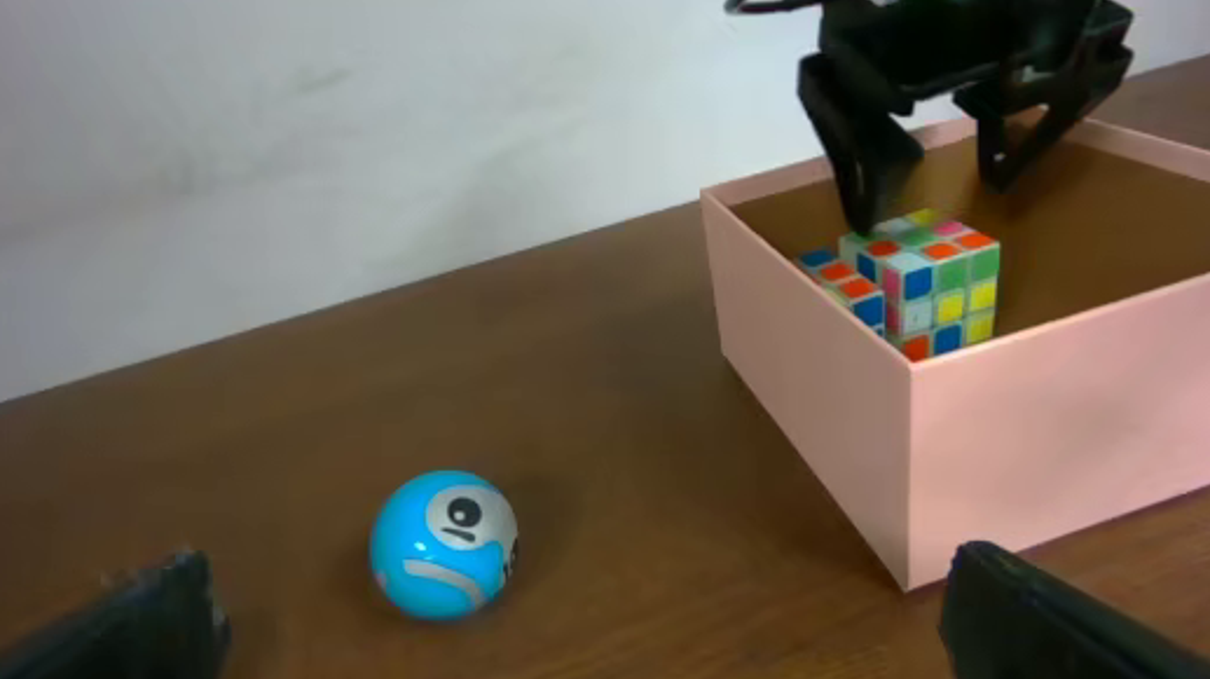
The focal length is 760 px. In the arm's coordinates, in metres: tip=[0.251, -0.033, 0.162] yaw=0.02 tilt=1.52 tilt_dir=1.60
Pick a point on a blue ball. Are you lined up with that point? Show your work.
Blue ball: at (443, 525)
Spot straight below the gripper: below the image
Error right in the image ≈ -0.080 m
Error up in the image ≈ 0.148 m
Image right, in the arm's axes = (cos(yaw), sin(yaw)) = (cos(0.02), sin(0.02)) = (1.000, 0.020)
Image up, in the arm's axes = (-sin(yaw), cos(yaw)) = (-0.020, 1.000)
Move = error right * image right + error up * image up = -0.080 * (1.000, 0.020) + 0.148 * (-0.020, 1.000) = (-0.083, 0.146) m
Target = tip + move = (0.251, -0.033) + (-0.083, 0.146) = (0.168, 0.113) m
Distance to move = sqrt((-0.083)^2 + 0.146^2) = 0.168 m
Lined up (within 0.02 m)? 0.168 >= 0.02, so no
